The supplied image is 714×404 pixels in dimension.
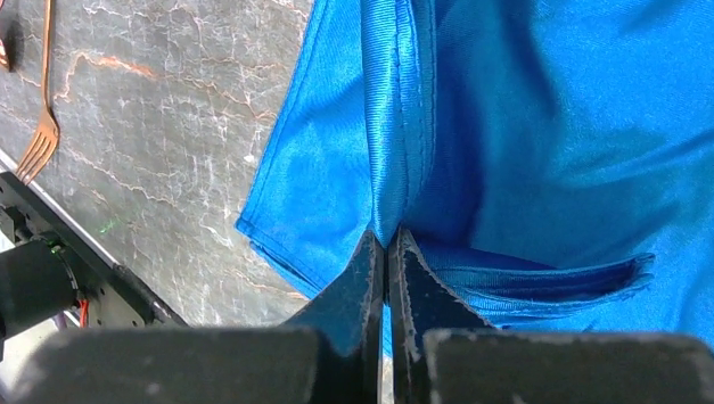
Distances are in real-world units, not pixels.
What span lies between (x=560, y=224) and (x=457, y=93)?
0.063 metres

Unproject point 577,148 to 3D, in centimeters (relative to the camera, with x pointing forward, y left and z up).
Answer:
(16.6, -7.7, 1.9)

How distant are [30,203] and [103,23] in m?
0.202

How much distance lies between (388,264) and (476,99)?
92 mm

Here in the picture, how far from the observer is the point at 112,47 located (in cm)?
30.2

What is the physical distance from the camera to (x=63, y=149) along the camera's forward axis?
381 mm

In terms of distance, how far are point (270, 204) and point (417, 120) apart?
135mm

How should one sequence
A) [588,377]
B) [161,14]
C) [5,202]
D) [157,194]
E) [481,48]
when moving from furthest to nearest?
[5,202] → [157,194] → [161,14] → [481,48] → [588,377]

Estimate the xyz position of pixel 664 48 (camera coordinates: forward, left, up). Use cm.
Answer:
(14.2, -9.5, 4.7)

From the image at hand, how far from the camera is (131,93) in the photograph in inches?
12.12

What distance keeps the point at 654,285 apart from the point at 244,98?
0.202m

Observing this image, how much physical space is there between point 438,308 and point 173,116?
0.816 feet

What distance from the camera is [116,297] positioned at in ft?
1.275

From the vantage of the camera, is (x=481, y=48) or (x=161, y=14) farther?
(x=161, y=14)

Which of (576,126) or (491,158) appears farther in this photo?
(491,158)

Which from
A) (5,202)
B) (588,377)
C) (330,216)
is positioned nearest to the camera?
(588,377)

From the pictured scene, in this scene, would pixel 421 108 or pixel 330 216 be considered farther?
pixel 330 216

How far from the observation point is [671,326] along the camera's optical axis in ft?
0.553

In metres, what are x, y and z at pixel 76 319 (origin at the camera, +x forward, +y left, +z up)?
(0.448, 0.242, -0.101)

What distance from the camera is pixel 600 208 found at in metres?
0.170

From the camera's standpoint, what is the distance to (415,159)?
0.492 feet

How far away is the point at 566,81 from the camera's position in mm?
161

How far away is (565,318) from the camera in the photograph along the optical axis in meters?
0.185
